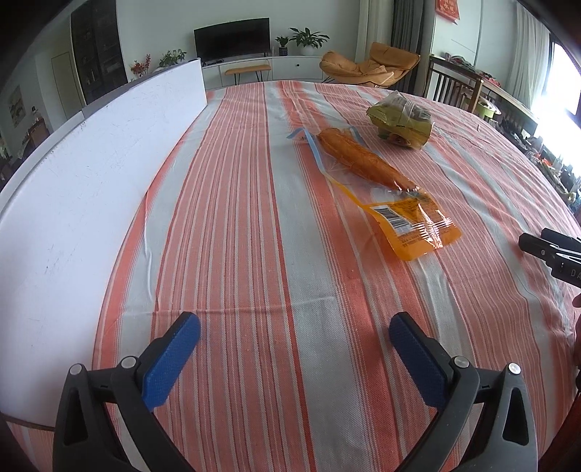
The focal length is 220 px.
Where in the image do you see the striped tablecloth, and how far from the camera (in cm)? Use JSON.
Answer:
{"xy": [254, 218], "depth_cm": 15.7}

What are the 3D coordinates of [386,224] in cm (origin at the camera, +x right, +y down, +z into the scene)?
(5.7, -1.6, 12.8)

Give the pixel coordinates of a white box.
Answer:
(91, 174)

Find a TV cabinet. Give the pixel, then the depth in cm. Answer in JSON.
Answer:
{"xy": [296, 69], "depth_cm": 188.1}

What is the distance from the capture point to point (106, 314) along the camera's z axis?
0.112m

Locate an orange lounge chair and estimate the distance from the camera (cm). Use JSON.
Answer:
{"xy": [367, 67], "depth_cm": 126.4}

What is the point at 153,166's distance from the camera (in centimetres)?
18.9

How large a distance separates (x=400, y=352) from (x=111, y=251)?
0.661 feet

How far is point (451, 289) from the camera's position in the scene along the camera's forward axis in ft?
0.398

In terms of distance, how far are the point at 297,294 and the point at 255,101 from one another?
1.131 ft

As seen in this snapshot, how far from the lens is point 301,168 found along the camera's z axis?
0.192 metres

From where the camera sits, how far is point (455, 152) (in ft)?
0.771

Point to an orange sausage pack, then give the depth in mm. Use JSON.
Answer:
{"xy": [378, 182], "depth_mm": 173}

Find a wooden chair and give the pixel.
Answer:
(454, 87)

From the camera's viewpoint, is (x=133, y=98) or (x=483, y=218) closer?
(x=133, y=98)

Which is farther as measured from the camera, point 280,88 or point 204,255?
point 280,88

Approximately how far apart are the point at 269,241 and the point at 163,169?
16.4 centimetres

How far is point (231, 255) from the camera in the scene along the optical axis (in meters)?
0.140

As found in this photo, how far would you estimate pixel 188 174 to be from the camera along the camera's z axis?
19.5 cm

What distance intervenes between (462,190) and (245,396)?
259 millimetres

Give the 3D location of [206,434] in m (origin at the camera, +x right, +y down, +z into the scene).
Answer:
(-0.043, 0.091, 0.077)

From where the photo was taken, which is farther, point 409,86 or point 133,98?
point 409,86

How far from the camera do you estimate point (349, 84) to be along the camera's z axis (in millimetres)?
1332
